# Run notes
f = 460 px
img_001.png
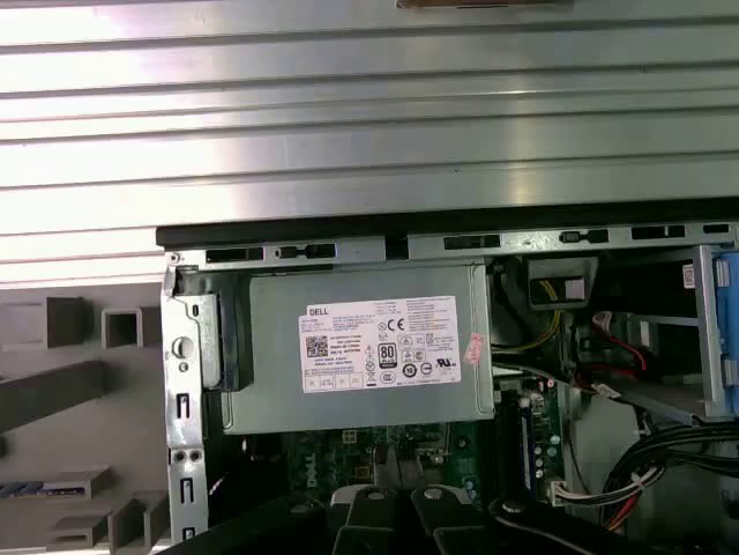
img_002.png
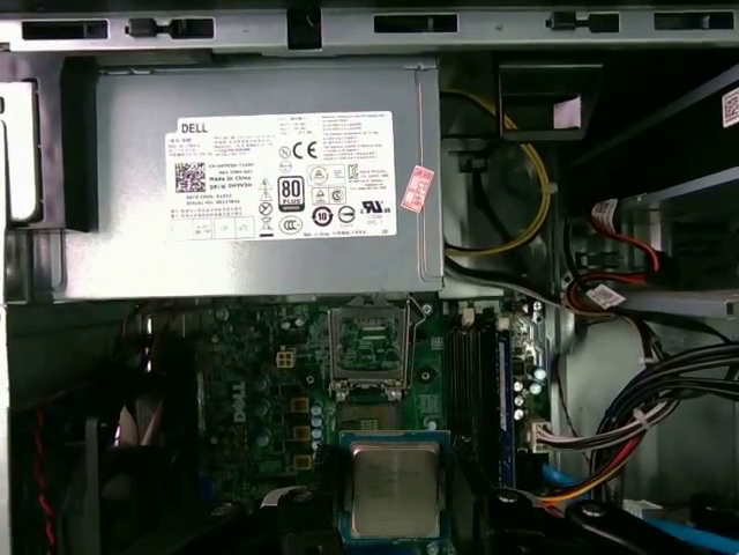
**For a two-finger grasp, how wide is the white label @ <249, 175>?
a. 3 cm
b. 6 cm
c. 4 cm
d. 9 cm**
c. 4 cm

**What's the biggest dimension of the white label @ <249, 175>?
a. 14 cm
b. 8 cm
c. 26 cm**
b. 8 cm

